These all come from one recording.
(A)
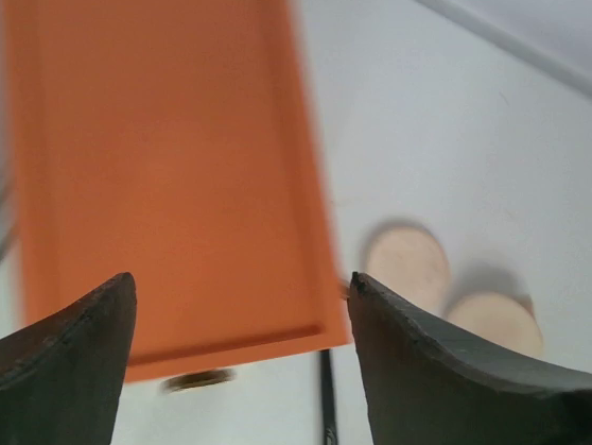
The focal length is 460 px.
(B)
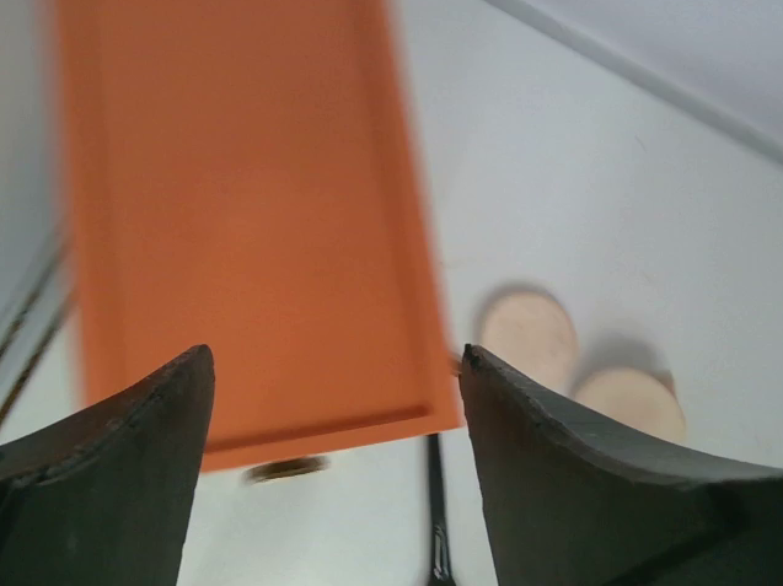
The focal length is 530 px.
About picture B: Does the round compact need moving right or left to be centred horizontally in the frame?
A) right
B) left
B

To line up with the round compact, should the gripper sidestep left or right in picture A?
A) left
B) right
B

